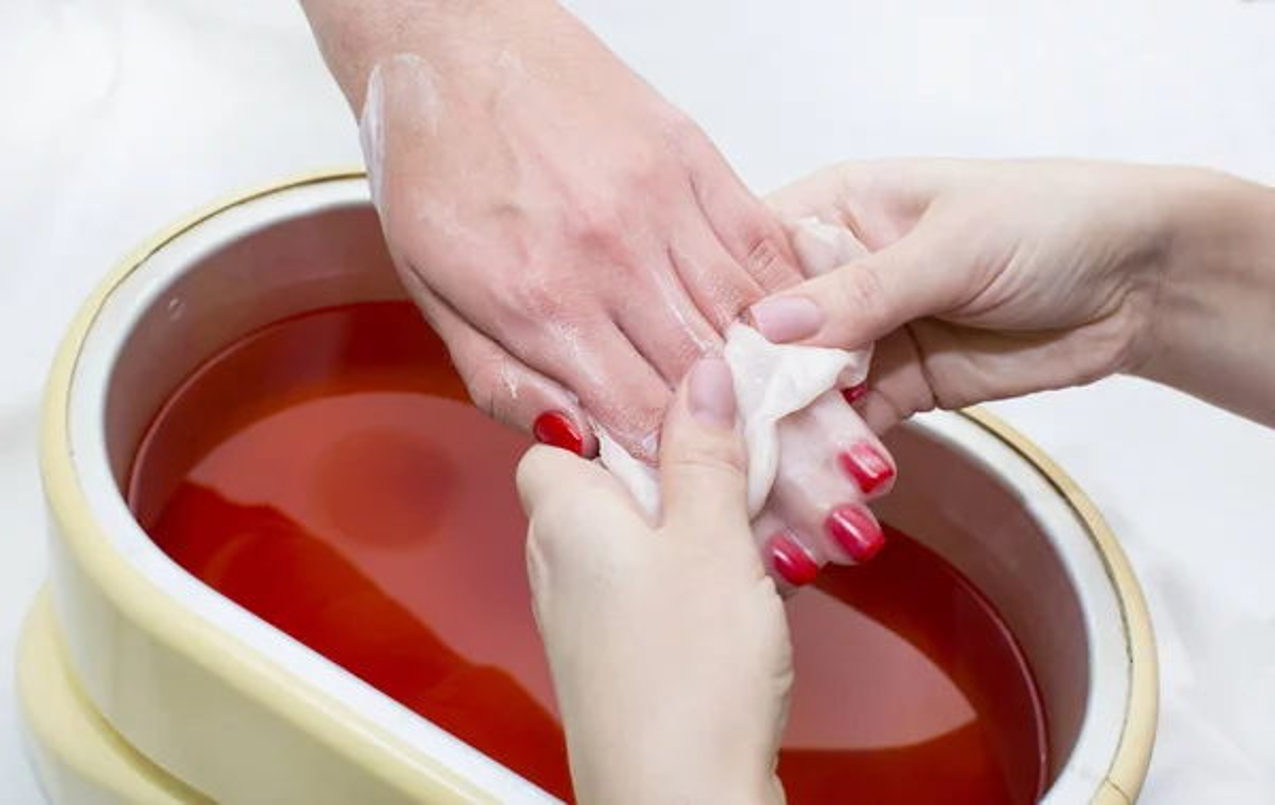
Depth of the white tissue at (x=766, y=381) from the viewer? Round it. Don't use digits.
twenty-five inches
